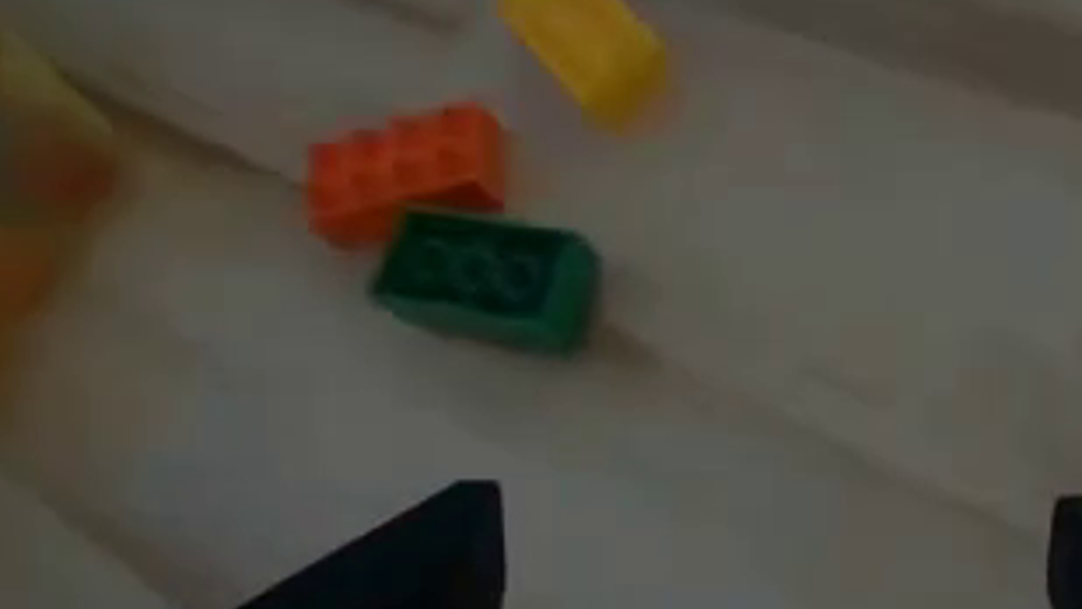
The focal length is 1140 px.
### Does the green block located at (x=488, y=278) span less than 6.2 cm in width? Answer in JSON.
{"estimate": true}

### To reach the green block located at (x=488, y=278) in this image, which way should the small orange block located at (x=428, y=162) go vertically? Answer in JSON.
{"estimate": "down"}

